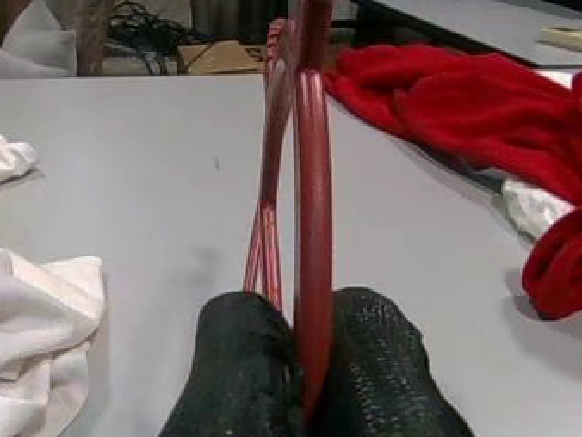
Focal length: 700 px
Check whether the distance from the camera to the point at (x=93, y=24) is below 200cm.
yes
Give the depth of the point at (x=455, y=150) relative to the camera.
The picture puts the point at (x=455, y=150) at a depth of 51.8cm.
What's the camera's distance to the point at (x=102, y=313)?
The point at (x=102, y=313) lies at roughly 32.3cm from the camera.
Given 20cm, is the point at (x=520, y=417) nearer the camera than that?
no
How far apart are the point at (x=455, y=150) and the point at (x=95, y=356) in real space, point to point?
The Euclidean distance from the point at (x=455, y=150) to the point at (x=95, y=356) measures 32.0cm.
